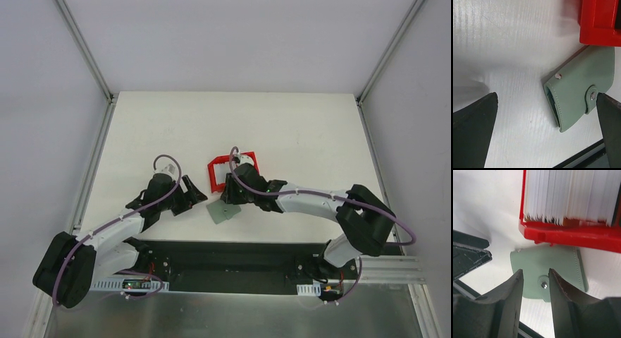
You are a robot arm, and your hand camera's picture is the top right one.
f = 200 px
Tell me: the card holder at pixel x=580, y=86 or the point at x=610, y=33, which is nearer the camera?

point at x=610, y=33

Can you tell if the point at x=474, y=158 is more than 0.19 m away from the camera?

no

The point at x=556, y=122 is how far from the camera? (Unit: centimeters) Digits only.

22.6

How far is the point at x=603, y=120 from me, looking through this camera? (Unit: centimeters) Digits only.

13.0

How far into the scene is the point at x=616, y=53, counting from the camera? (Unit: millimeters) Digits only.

265

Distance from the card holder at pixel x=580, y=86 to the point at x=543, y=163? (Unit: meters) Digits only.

0.105

